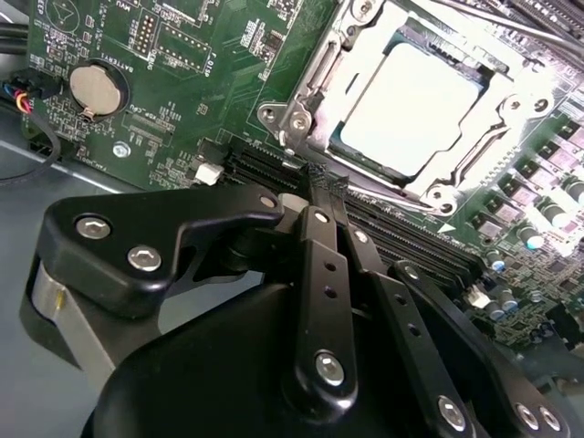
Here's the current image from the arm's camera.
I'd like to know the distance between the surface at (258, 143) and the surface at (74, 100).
approx 3.1 in
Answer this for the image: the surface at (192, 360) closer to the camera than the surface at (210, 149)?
yes
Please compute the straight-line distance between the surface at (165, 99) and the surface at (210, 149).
About 1.2 in apart.
